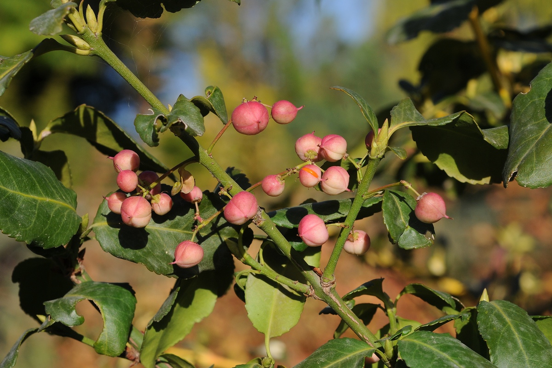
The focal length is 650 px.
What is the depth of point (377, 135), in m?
0.166
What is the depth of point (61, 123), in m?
0.219
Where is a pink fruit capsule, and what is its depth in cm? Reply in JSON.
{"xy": [250, 118], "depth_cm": 17.1}
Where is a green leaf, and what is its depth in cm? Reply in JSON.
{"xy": [168, 237], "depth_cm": 19.0}
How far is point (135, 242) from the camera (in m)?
0.188
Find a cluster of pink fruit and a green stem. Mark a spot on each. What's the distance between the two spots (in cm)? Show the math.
Cluster of pink fruit: pixel (136, 191), depth ≈ 18.7 cm
Green stem: pixel (350, 219), depth ≈ 16.9 cm
Offset in the image plane ≈ 6.0 cm
Depth offset = 18.7 - 16.9 = 1.8 cm
Straight-line distance = √(offset in the image plane² + depth offset²) = √(6.0² + 1.8²) = 6.3 cm
